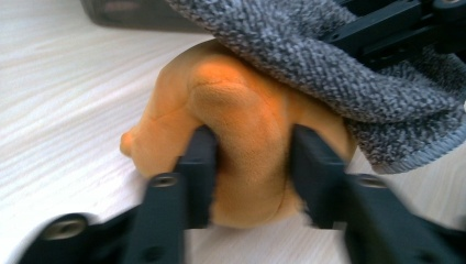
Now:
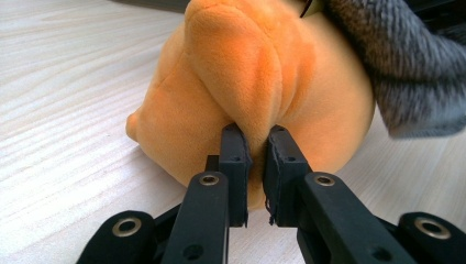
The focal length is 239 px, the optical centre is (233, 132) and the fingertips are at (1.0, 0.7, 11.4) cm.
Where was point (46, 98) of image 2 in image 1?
[42, 120]
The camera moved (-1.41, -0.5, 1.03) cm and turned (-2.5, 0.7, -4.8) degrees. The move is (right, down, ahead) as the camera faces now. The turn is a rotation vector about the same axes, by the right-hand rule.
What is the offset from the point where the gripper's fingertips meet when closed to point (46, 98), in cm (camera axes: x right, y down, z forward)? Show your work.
Match in image 1: (42, 120)
Lens distortion: small
Without the rotation = (42, 120) rotated by (2.5, -0.7, 4.8) degrees = (38, 93)
Shift in x = 38 − 46 = -8 px, too small to triangulate
Depth by eye ≈ 16.7 cm
Right of the camera = (x − centre x) × depth ÷ focal length = (46 − 233) × 16.7 ÷ 239 = -13.1 cm
Down from the camera = (y − centre y) × depth ÷ focal length = (98 − 132) × 16.7 ÷ 239 = -2.4 cm
From the fingertips = (right, down, depth) − fingertips = (-13.1, -2.4, 16.7) − (1.0, 0.7, 11.4) = (-14.1, -3.1, 5.3) cm
Would closing now pinch that exact spot? no
